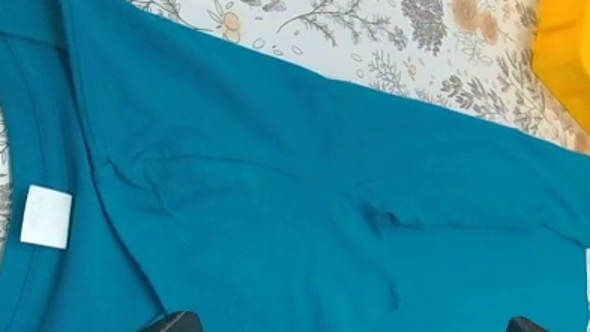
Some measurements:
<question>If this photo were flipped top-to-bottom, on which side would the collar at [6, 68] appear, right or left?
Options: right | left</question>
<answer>left</answer>
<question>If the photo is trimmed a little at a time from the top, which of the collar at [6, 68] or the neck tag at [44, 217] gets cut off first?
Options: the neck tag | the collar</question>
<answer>the collar</answer>
